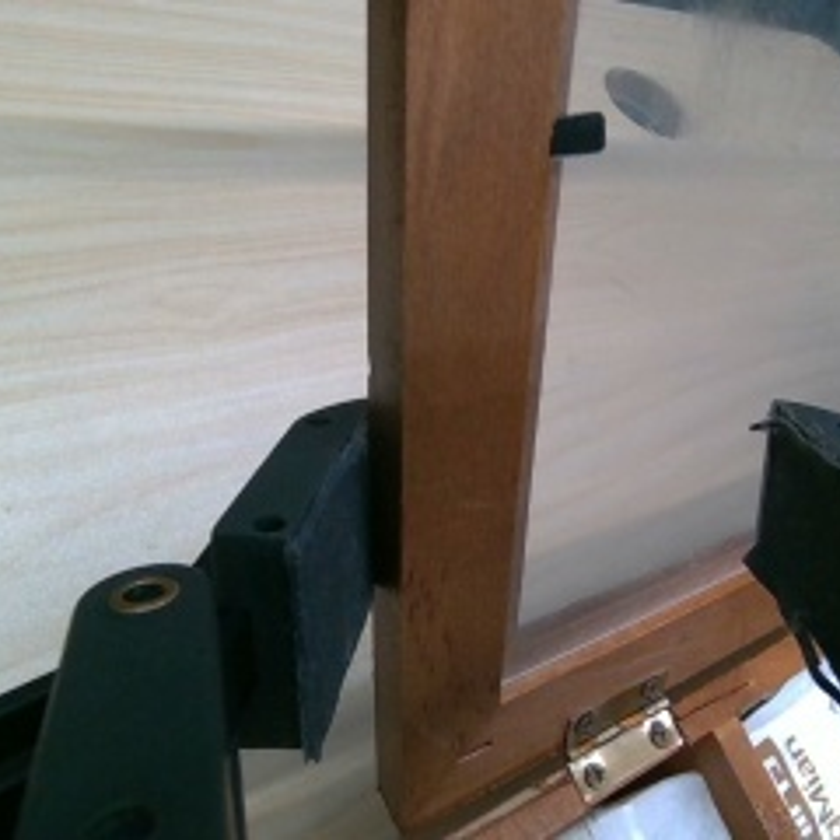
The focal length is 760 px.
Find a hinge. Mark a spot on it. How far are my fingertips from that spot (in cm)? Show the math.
Where the fingertips would meet: pixel (575, 470), depth ≈ 11.4 cm
Hinge: pixel (621, 733), depth ≈ 13.6 cm
Forward = object depth - fingertip depth = 13.6 - 11.4 = 2.2 cm
Right of the fingertips ≈ 1.0 cm
Down from the fingertips ≈ 4.9 cm
Straight-line distance = √(forward² + right² + down²) = √(2.2² + 1.0² + 4.9²) = 5.5 cm
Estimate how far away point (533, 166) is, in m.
0.075
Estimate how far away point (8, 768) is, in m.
0.062
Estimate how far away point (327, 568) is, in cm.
7.5
